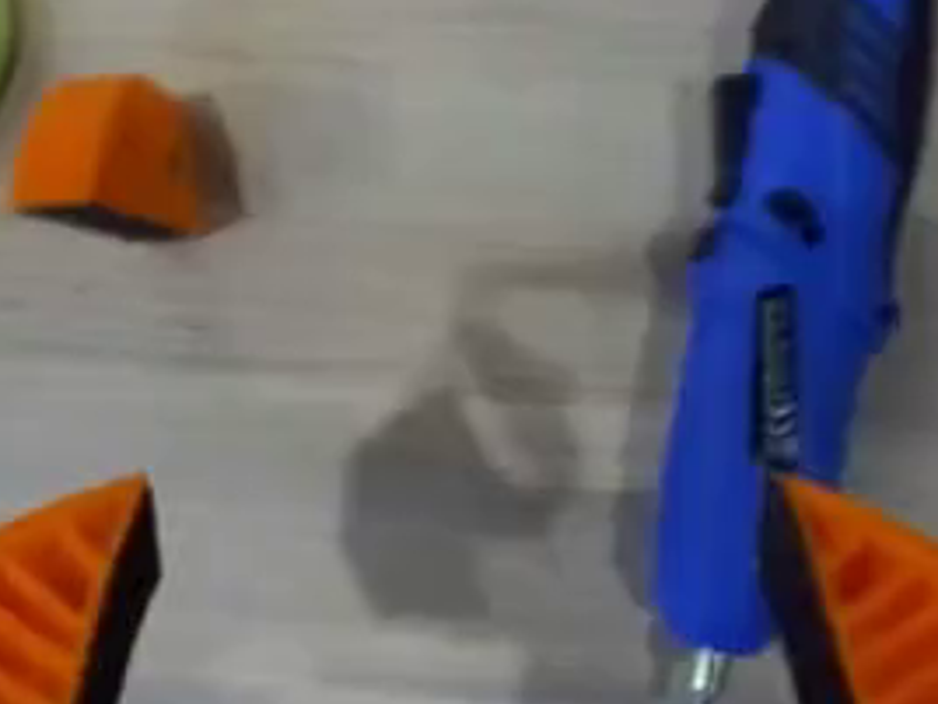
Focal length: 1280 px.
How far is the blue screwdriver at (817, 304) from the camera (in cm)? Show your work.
Real size ≈ 5.3 cm
Edges: (691, 287), (895, 315)
Apparent size = √((895 − 691)² + (315 − 287)²) = 206 px
Depth = focal length × real size / apparent size = 1280 × 5.3 / 206 = 32.9 cm
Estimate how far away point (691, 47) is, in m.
0.355
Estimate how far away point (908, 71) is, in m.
0.319
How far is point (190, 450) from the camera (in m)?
0.379
